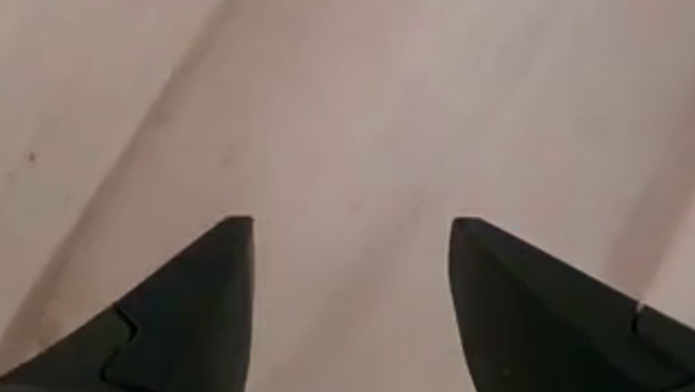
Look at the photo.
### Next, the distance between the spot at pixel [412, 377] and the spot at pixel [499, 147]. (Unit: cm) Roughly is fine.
6 centimetres

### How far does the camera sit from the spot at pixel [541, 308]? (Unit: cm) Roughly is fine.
8 centimetres

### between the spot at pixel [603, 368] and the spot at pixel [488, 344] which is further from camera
the spot at pixel [488, 344]

